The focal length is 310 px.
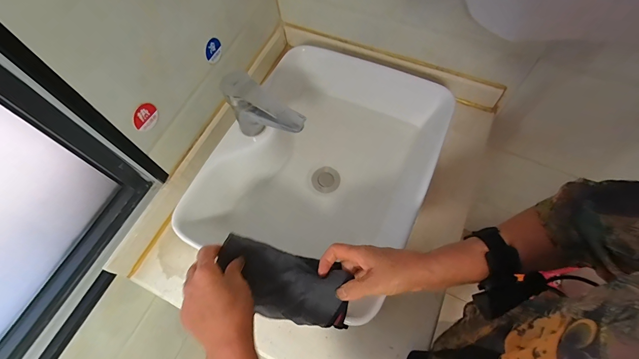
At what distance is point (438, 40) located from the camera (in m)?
0.677

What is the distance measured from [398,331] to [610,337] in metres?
0.366

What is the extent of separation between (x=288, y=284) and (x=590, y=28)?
23.52 inches

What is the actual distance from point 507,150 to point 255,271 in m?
0.756

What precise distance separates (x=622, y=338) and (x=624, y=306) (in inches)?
1.02

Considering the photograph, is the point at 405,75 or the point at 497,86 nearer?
the point at 405,75

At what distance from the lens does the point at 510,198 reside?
0.945 metres

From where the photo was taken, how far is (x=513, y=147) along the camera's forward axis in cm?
82.0

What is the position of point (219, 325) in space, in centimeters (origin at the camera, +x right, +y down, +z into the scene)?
(-10.5, 15.2, 32.3)

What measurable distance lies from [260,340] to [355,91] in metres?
0.536

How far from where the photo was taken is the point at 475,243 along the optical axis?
1.234ft

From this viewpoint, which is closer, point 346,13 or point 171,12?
point 171,12

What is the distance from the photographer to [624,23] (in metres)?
0.452

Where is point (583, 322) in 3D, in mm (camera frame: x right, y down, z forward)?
(204, 111, 239)

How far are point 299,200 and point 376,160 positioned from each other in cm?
18.3

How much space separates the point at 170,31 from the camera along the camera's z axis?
0.531 metres

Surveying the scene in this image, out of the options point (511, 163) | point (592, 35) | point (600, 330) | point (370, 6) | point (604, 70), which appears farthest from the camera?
point (511, 163)

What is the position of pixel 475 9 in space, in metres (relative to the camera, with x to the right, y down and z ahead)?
(0.273, -0.299, 0.544)

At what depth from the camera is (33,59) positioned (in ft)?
1.169

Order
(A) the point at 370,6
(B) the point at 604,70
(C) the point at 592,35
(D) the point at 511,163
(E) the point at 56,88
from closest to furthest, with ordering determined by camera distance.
(E) the point at 56,88 < (C) the point at 592,35 < (B) the point at 604,70 < (A) the point at 370,6 < (D) the point at 511,163

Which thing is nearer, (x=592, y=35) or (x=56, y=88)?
(x=56, y=88)

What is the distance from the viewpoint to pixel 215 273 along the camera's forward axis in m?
0.356

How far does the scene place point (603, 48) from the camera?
0.504 m
